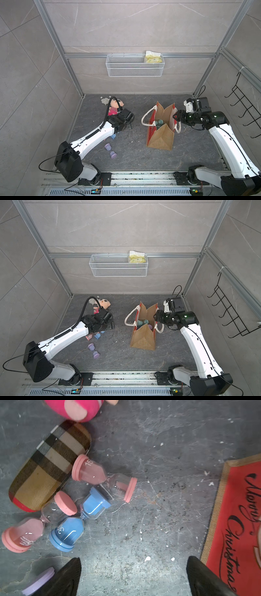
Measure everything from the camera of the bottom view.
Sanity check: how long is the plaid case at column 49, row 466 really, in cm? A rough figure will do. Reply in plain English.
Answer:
Based on the photo, the length of the plaid case at column 49, row 466 is estimated at 16 centimeters.
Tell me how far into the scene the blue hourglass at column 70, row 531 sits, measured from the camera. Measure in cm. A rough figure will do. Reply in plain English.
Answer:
The distance from the camera to the blue hourglass at column 70, row 531 is 20 centimeters.
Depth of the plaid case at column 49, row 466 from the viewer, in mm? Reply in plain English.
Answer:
The z-distance from the camera to the plaid case at column 49, row 466 is 194 millimeters.
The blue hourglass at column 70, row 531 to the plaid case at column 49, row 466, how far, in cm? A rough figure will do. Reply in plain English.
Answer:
The Euclidean distance from the blue hourglass at column 70, row 531 to the plaid case at column 49, row 466 measures 10 centimeters.
